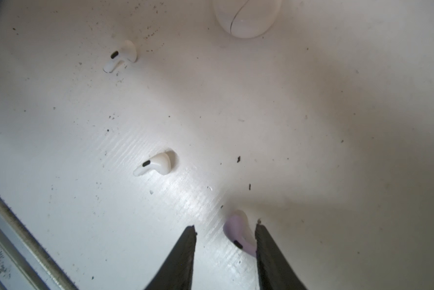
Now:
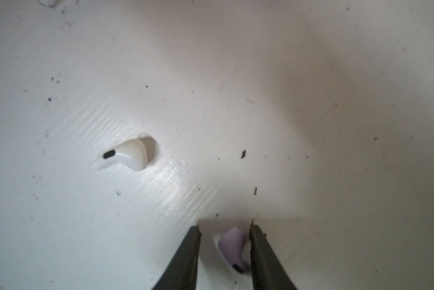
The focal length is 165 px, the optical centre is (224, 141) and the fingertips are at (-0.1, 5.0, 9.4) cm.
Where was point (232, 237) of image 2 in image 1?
[233, 222]
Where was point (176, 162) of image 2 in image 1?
[190, 167]
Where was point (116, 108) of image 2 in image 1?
[149, 133]
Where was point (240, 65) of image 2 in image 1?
[232, 95]
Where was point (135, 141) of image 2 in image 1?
[163, 154]
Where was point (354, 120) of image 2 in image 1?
[323, 128]
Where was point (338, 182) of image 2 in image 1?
[315, 177]
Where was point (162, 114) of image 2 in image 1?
[180, 134]
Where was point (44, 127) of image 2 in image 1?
[104, 149]
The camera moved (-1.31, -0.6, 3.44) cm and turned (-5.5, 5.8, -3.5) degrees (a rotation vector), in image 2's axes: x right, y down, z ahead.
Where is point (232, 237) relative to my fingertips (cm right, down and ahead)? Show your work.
In image 1: (233, 222)
Lens distortion: small
Corrected for the turn = (233, 222) rotated by (5.5, -5.8, 3.5) degrees = (212, 203)
Shift in y = 203 − 237 = -34 px
Pixels from centre = 203 − 141 = 62 px
Depth = (focal length × move down − pixels from centre × move ahead) / shift = (165 × (-0.6) − 62 × 3.44) / (-34) = (-99 − 213.28) / (-34) = -312.28 / (-34) = 9.2 cm
Right of the camera ≈ 0.4 cm
Down from the camera ≈ 5.0 cm
Offset = (right, down, depth) − fingertips = (0.4, 5.0, 9.2) − (-0.1, 5.0, 9.4) = (0.5, 0.0, -0.2) cm
If I closed now, would that point be between the fingertips? yes
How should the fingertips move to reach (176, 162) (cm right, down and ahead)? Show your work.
In image 1: (190, 167)
Lens distortion: small
Corrected for the turn = (190, 167) rotated by (5.5, -5.8, 3.5) degrees = (172, 149)
Shift in y = 149 − 162 = -13 px
Pixels from centre = 149 − 141 = 8 px
Depth = (focal length × move down − pixels from centre × move ahead) / shift = (165 × (-0.6) − 8 × 3.44) / (-13) = (-99 − 27.52) / (-13) = -126.52 / (-13) = 9.7 cm
Right of the camera ≈ -2.9 cm
Down from the camera ≈ 1.1 cm
Offset = (right, down, depth) − fingertips = (-2.9, 1.1, 9.7) − (-0.1, 5.0, 9.4) = (-2.8, -3.9, 0.3) cm
If I closed now, would that point be between the fingertips? no
